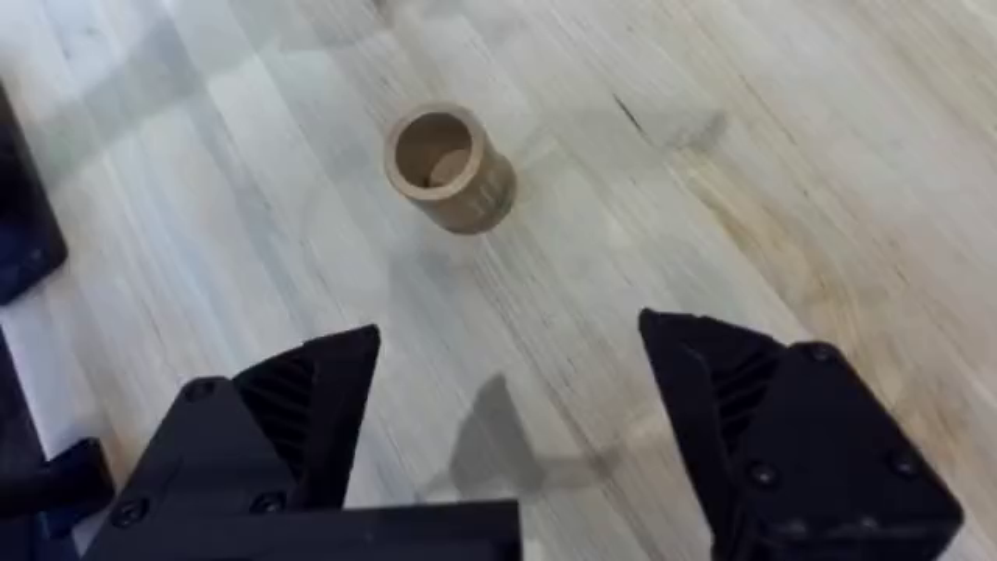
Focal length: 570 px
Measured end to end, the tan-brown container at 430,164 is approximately 8.2 cm.
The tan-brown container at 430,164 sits 34.7 cm from the camera.
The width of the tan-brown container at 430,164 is 5.4 cm.
